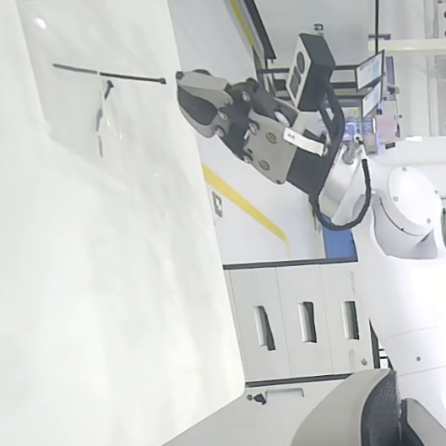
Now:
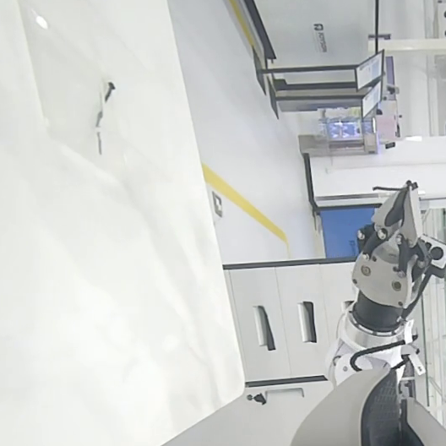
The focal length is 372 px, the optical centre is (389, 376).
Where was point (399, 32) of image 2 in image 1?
[399, 32]
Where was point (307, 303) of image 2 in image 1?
[307, 303]
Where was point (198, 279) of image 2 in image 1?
[198, 279]
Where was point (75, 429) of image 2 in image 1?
[75, 431]
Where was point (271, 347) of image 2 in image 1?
[271, 347]
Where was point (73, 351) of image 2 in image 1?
[73, 353]
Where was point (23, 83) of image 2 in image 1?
[23, 83]
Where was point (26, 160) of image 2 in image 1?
[26, 161]
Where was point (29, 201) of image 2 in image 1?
[29, 202]
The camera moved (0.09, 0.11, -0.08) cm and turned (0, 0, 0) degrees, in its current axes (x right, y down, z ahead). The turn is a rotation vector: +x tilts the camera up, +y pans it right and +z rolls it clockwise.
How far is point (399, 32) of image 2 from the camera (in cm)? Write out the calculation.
In image 1: (399, 32)
Lens distortion: small
Corrected for the turn = (399, 32) rotated by (0, 0, 0) degrees = (399, 32)
Parallax in x = 399 - 399 = 0 px, too small to triangulate
Depth: about 342.7 cm
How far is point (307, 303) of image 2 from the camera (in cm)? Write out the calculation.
In image 1: (307, 303)
Lens distortion: small
Corrected for the turn = (307, 303) rotated by (0, 0, 0) degrees = (307, 303)
Parallax in x = 307 - 307 = 0 px, too small to triangulate
Depth: about 100.7 cm
